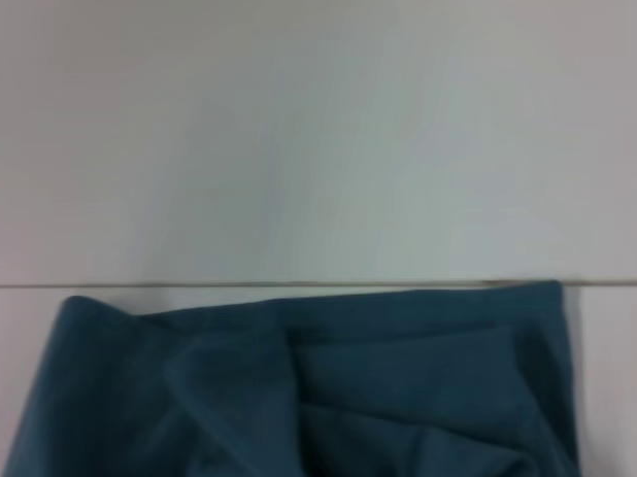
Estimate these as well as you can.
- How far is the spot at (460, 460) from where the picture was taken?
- 25.4 cm
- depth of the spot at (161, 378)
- 33.9 cm
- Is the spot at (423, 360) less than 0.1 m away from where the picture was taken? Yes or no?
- no
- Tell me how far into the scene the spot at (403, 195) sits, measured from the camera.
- 38.3 cm
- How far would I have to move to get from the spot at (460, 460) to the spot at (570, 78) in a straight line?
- 25.5 cm
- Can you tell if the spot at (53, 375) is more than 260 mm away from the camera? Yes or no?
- yes
